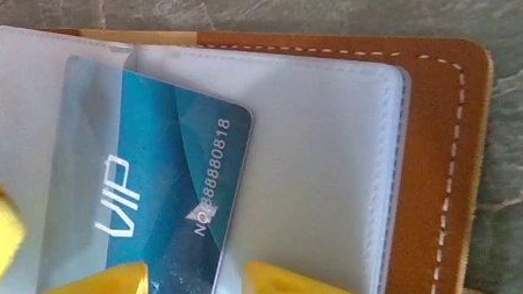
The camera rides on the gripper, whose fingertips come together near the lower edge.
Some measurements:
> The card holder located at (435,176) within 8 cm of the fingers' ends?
Yes.
